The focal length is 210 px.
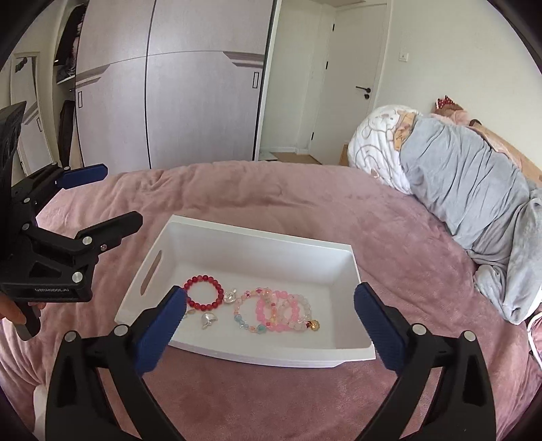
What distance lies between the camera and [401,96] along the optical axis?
3.774 feet

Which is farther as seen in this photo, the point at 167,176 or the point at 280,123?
the point at 280,123

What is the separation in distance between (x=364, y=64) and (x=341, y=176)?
5.283 feet

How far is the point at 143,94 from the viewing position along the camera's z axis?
1.10 m

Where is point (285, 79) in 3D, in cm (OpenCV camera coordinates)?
(15.8, -158.5, 186.0)

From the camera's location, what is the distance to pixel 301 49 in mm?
1657

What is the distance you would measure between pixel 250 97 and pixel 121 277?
1.60 metres

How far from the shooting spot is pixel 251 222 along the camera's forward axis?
455mm

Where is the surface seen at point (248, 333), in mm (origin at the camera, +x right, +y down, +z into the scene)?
(-33, 160, 277)

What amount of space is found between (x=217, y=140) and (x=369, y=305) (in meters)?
1.72

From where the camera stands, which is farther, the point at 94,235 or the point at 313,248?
the point at 313,248

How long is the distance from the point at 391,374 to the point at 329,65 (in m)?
2.61

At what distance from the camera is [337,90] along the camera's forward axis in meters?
1.81

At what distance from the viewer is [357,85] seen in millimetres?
1542

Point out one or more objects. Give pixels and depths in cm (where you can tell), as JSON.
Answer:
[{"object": "silver charm", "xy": [230, 296], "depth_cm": 31.8}, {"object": "cut-out handle", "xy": [151, 270]}, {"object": "small gold bead", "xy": [314, 325], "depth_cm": 30.0}, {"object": "red bead bracelet", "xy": [204, 292]}]

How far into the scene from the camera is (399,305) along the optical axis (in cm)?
33.2

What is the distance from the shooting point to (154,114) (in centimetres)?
122.7

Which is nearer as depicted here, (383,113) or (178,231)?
(178,231)
